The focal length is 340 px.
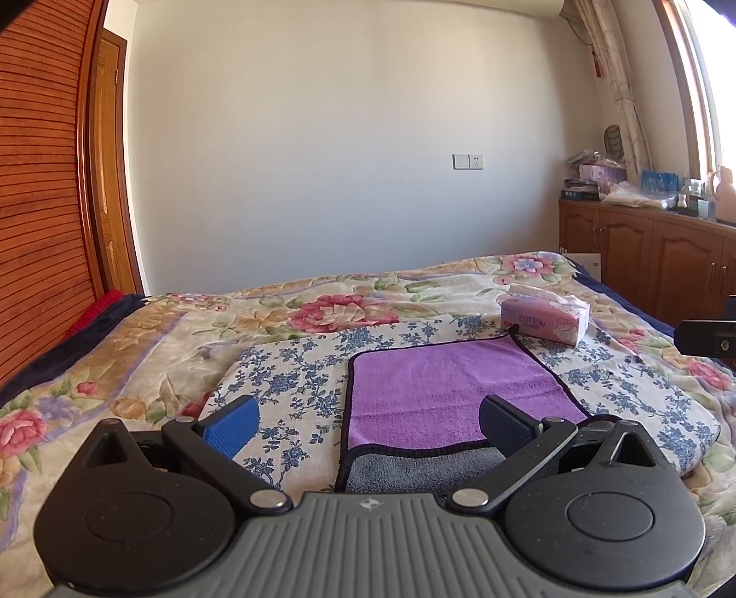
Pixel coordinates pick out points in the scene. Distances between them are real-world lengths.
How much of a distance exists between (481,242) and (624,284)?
839mm

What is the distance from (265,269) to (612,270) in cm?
183.1

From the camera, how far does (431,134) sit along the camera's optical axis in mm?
1622

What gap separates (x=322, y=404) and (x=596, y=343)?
0.485 m

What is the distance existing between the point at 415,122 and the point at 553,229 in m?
1.034

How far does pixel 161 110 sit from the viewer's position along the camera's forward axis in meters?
1.421

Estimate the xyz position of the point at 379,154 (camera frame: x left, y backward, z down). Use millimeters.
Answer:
(-40, -1647, -860)

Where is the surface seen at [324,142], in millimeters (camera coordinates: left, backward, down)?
(247, -1605, -916)

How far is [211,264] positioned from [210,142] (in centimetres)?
69.5

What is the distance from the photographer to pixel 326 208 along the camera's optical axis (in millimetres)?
1724

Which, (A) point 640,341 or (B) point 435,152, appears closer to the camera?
(A) point 640,341

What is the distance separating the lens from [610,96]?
1.378 metres

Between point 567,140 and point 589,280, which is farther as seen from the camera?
point 567,140

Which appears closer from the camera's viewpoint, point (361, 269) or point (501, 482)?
point (501, 482)

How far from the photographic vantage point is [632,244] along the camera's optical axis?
1202mm

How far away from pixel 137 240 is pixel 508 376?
206.7 centimetres

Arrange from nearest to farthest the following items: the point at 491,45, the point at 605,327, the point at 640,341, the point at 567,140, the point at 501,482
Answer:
the point at 501,482 → the point at 640,341 → the point at 605,327 → the point at 491,45 → the point at 567,140

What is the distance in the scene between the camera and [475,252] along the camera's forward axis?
6.075 ft

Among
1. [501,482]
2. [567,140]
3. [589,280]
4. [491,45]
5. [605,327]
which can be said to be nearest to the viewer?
[501,482]

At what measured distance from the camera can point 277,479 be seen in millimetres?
310

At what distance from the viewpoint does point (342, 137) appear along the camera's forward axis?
5.258ft

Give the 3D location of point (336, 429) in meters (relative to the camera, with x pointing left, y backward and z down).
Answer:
(0.042, -0.386, 0.130)

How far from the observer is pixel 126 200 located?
1516 mm
